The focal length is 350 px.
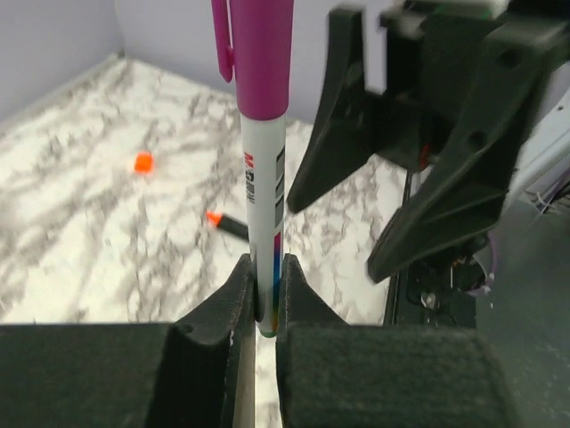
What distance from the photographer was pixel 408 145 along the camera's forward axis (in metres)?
0.22

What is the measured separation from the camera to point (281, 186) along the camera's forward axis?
0.296 ft

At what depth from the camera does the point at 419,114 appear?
0.20 m

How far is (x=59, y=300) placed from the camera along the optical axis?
441 mm

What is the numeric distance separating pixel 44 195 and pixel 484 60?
607 mm

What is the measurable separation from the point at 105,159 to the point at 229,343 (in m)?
0.64

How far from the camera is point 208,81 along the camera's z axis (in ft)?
2.77

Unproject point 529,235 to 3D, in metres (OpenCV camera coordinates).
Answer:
(0.486, 0.035, 0.695)

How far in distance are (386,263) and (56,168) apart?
600mm

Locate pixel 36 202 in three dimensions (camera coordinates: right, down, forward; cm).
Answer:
(-38.2, -2.4, 52.6)

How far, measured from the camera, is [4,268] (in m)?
0.45

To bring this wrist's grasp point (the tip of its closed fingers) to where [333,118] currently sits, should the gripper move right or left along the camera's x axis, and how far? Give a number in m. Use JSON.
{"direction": "right", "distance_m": 0.034}

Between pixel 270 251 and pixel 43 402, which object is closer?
pixel 43 402

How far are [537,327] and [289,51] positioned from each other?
2.188ft

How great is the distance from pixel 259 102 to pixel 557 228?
86.9 cm

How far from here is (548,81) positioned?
13.8 cm

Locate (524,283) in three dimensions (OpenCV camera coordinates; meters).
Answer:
(0.417, 0.116, 0.610)

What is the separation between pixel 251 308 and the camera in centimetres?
8.9

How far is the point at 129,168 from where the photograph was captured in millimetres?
606

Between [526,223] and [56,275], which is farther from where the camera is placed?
[526,223]

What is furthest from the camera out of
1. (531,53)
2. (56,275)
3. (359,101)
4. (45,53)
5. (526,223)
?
(526,223)

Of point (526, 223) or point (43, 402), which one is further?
point (526, 223)

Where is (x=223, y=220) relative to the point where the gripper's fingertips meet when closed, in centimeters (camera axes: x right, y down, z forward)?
(-9.5, -1.5, 40.6)

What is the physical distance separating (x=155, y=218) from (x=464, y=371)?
1.861 feet

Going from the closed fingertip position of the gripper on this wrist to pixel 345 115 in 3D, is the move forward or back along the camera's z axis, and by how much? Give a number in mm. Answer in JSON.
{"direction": "forward", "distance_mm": 64}

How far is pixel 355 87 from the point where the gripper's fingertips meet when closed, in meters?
0.12

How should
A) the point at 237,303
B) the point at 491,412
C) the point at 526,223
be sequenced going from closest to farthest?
the point at 491,412
the point at 237,303
the point at 526,223
